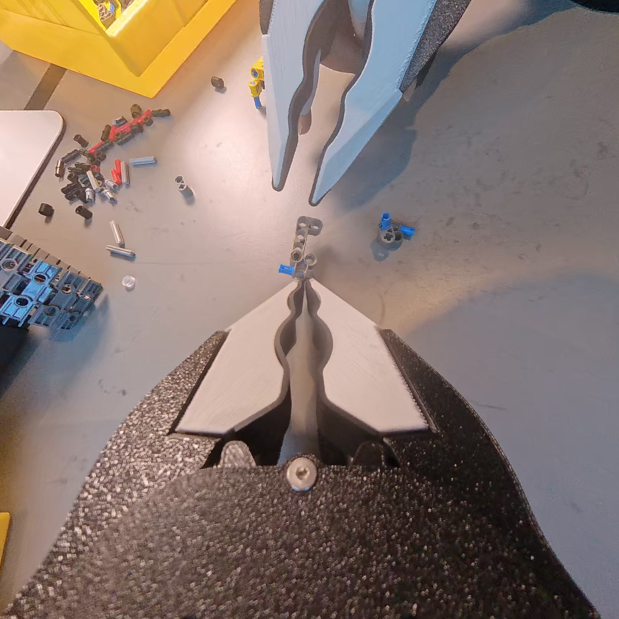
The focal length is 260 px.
Seen from the camera, pixel (x=133, y=284) lies at a depth of 188 millimeters.
Measured from the camera, pixel (x=100, y=267) is 198 millimeters away.
From the lens, pixel (x=364, y=431) is about 65 millimeters away.
Of the pair pixel (x=546, y=302) and pixel (x=177, y=309), the one farther out is pixel (x=177, y=309).
Along the camera's viewing axis, pixel (x=0, y=206) is 233 millimeters out.
The camera is separated from pixel (x=524, y=277) by 140 millimeters.
